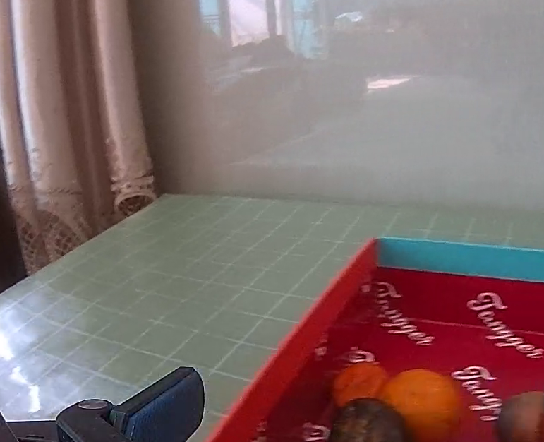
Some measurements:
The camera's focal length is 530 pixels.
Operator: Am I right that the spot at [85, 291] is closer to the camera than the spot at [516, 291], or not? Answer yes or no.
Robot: no
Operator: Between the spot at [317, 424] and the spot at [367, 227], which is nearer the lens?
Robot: the spot at [317, 424]
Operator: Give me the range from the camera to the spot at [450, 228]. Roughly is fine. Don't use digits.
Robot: forty-seven centimetres
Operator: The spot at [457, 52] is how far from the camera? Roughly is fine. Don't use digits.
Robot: forty-nine centimetres
